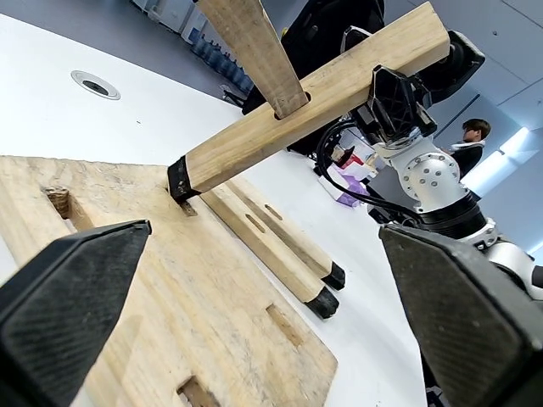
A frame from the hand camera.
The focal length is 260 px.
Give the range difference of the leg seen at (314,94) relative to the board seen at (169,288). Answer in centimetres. 3.6 centimetres
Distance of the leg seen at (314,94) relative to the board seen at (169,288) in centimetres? 16.9 centimetres
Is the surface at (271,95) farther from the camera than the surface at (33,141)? no
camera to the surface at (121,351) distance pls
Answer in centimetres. 11.8 centimetres
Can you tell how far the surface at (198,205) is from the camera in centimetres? 24.9 centimetres
